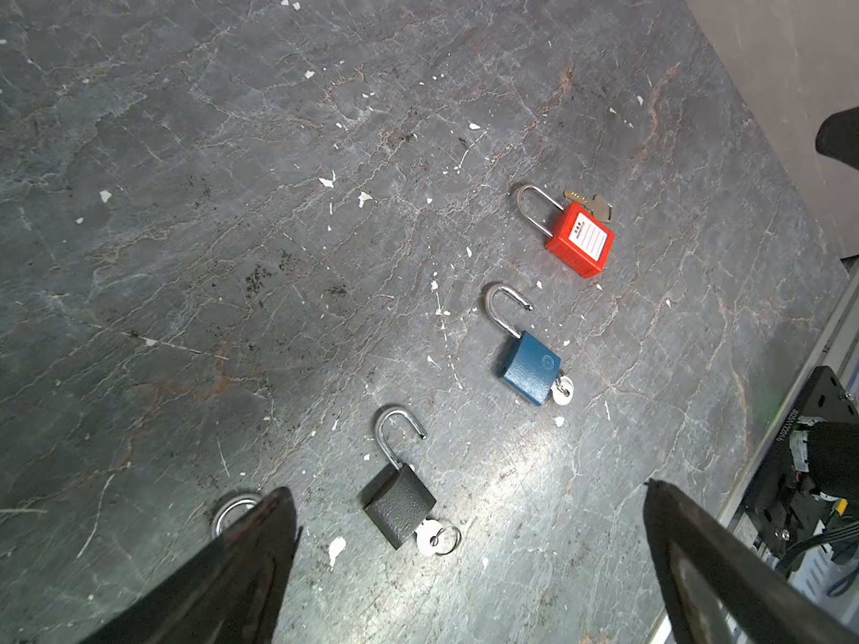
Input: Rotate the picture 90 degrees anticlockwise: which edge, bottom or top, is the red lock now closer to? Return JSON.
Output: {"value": "top"}
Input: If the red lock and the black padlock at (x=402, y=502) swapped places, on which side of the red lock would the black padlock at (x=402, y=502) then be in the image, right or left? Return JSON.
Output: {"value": "right"}
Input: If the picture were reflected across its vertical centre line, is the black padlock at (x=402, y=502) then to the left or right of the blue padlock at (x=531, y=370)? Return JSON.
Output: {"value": "right"}
